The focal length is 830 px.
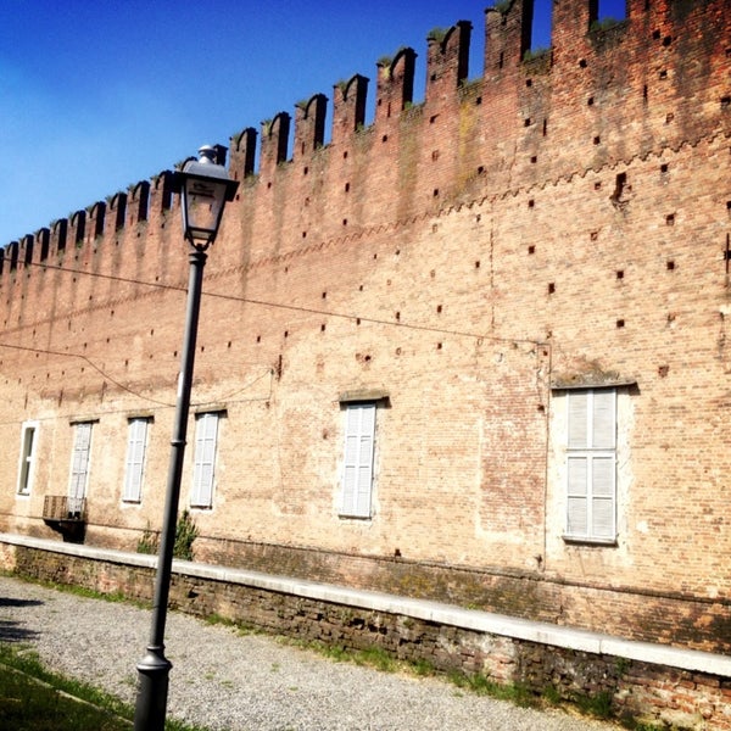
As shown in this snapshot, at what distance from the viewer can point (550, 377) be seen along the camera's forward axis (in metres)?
11.2

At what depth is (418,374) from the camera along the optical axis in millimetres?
12898

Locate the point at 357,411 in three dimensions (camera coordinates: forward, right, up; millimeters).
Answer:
(13703, -131, -754)

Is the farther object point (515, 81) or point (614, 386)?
point (515, 81)

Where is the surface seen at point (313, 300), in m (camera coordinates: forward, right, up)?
(14.95, -0.93, 1.17)

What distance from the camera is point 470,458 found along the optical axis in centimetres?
1188

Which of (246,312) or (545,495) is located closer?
(545,495)

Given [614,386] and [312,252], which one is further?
[312,252]

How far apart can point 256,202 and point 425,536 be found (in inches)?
315

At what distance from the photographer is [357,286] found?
14.2 metres

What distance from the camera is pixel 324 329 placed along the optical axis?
14617mm

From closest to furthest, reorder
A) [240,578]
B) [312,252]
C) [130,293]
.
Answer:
[240,578] → [312,252] → [130,293]

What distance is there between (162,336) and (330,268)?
5307mm

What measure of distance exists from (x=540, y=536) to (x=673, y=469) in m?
1.98

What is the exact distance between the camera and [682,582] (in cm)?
954

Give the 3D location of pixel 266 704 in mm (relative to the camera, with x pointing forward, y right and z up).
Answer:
(8172, -978, -3341)

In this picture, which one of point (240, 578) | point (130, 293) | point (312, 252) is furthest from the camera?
point (130, 293)

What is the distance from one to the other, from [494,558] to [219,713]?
476cm

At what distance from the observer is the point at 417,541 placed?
40.4 ft

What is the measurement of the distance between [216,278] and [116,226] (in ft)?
16.0

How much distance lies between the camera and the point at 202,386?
16.9 meters

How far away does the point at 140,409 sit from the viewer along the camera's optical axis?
1842 cm

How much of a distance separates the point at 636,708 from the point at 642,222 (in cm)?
599
